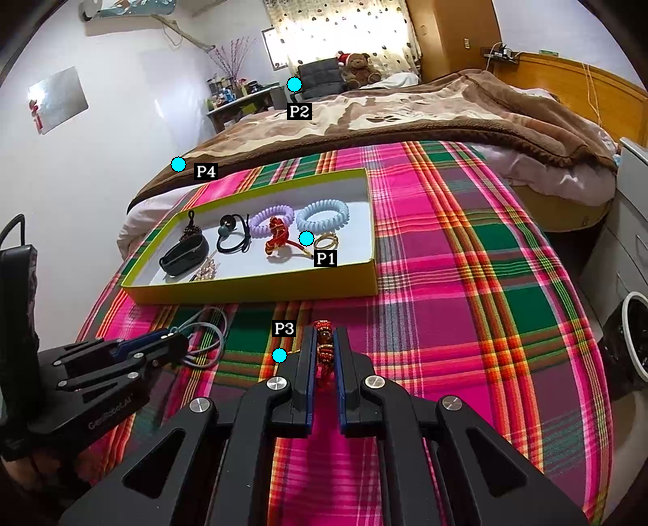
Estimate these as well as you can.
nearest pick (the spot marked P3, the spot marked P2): spot marked P3
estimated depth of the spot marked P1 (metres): 0.239
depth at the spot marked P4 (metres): 0.775
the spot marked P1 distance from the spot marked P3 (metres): 0.119
